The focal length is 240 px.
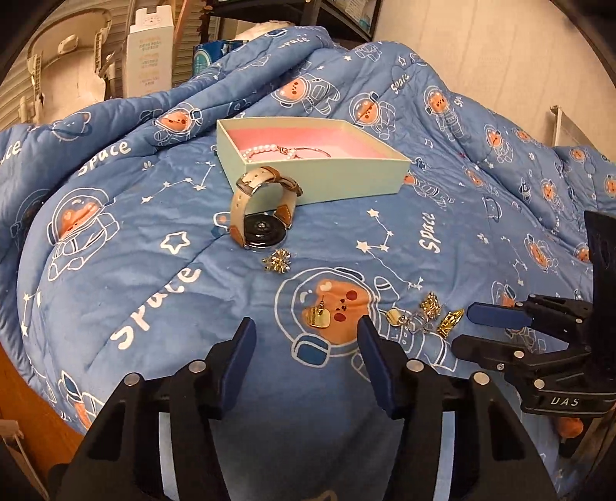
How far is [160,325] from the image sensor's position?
109 mm

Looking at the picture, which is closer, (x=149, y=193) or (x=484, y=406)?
(x=484, y=406)

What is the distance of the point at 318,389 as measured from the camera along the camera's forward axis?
0.105 meters

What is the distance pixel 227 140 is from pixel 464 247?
279 millimetres

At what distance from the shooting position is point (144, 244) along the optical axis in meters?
0.144

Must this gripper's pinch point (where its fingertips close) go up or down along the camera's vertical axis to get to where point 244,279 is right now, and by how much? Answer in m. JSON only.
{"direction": "up", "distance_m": 0.022}

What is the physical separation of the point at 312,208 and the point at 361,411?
0.577ft

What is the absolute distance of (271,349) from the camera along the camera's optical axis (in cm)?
11.7

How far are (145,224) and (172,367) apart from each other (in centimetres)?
12.2

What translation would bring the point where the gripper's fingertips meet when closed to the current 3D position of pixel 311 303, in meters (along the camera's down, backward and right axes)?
(-0.008, -0.014, 0.003)

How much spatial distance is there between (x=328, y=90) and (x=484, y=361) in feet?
1.384

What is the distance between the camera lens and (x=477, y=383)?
0.188 feet

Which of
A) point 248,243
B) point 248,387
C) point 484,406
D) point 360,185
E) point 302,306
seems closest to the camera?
point 484,406

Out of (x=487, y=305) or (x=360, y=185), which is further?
(x=360, y=185)

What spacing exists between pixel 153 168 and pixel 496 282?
1.355 feet

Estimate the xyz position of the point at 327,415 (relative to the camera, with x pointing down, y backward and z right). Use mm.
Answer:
(74, -94, 9)

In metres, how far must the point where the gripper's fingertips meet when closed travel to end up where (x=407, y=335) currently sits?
0.067

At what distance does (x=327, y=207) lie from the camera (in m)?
0.226

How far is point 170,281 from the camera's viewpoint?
13.2 cm

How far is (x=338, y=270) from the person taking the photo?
0.169m

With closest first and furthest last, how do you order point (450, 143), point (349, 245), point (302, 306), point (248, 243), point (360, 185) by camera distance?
1. point (302, 306)
2. point (248, 243)
3. point (349, 245)
4. point (360, 185)
5. point (450, 143)

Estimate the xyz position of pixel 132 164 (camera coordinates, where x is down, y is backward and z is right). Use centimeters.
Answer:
(-11.1, -20.4, -20.6)

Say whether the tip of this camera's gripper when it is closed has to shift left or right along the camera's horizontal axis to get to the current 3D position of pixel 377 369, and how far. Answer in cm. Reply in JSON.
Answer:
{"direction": "right", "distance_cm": 2.8}

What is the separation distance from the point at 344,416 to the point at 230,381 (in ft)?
0.196

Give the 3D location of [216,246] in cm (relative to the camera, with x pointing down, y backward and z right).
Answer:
(-1.0, -16.4, -6.7)

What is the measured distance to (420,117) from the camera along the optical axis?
408 millimetres
